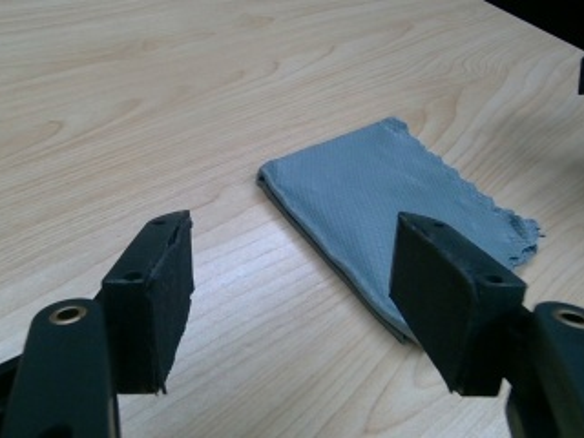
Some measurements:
What depth would a depth sensor at the camera report for the point at x=4, y=278 in mm? Digits only.
156

How far is it from the point at x=475, y=287 over to the point at x=128, y=269 in mm? Digits only.
62

The point at x=176, y=261 or the point at x=380, y=50: which one is farther away from the camera?
point at x=380, y=50

